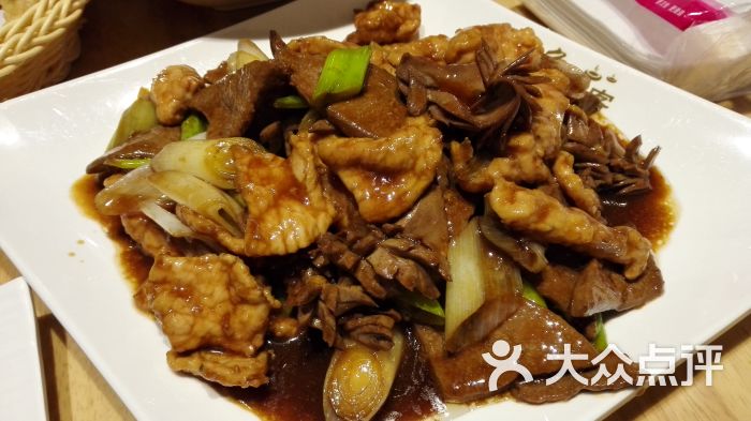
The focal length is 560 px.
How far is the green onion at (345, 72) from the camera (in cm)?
29.7
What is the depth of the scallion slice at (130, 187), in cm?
26.5
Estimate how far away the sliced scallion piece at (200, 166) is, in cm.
27.0
